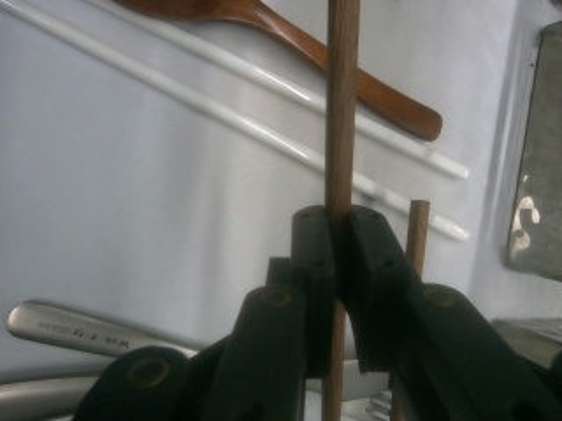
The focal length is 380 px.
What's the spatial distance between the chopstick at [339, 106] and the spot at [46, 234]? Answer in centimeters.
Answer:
About 11.0 cm.
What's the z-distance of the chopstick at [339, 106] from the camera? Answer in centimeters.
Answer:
About 7.8 cm.
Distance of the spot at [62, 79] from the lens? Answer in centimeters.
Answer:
About 13.0 cm.
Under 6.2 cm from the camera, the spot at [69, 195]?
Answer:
No.
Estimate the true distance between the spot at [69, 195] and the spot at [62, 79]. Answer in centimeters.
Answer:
About 3.9 cm.
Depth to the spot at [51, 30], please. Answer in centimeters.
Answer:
About 12.7 cm.
